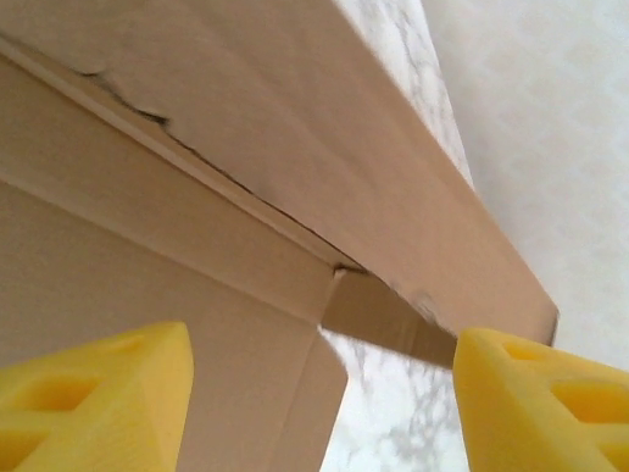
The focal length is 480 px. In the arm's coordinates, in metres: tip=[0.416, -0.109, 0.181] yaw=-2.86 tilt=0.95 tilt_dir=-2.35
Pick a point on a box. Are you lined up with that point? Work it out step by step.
Box: at (95, 125)
Where the gripper would land if it went straight down: (21, 240)
Offset right in the picture ≈ 0.033 m
Offset up in the picture ≈ 0.051 m
Picture right, in the arm's axes = (cos(yaw), sin(yaw)) = (cos(-2.86), sin(-2.86)) = (-0.961, -0.278)
Picture up, in the arm's axes = (-sin(yaw), cos(yaw)) = (0.278, -0.961)
Move = offset right × picture right + offset up × picture up = 0.033 × (-0.961, -0.278) + 0.051 × (0.278, -0.961) = (-0.018, -0.058) m
Goal = tip + move = (0.416, -0.109) + (-0.018, -0.058) = (0.398, -0.167) m
Length of the move = √((-0.018)² + (-0.058)²) = 0.061 m
Lined up (within 0.02 m)? 0.061 ≥ 0.02, so no
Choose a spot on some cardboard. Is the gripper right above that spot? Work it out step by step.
Cardboard: at (195, 15)
Where the gripper would land if it went straight down: (21, 240)
Offset right in the picture ≈ -0.021 m (measured parallel to the ground, though from here the point appears right of the landing spot)
Offset up in the picture ≈ 0.062 m
Picture right, in the arm's axes = (cos(yaw), sin(yaw)) = (cos(-2.86), sin(-2.86)) = (-0.961, -0.278)
Picture up, in the arm's axes = (-sin(yaw), cos(yaw)) = (0.278, -0.961)
Move = offset right × picture right + offset up × picture up = -0.021 × (-0.961, -0.278) + 0.062 × (0.278, -0.961) = (0.037, -0.054) m
Goal = tip + move = (0.416, -0.109) + (0.037, -0.054) = (0.453, -0.163) m
Length of the move = √(0.037² + (-0.054)²) = 0.065 m
Lined up (within 0.02 m)? 0.065 ≥ 0.02, so no
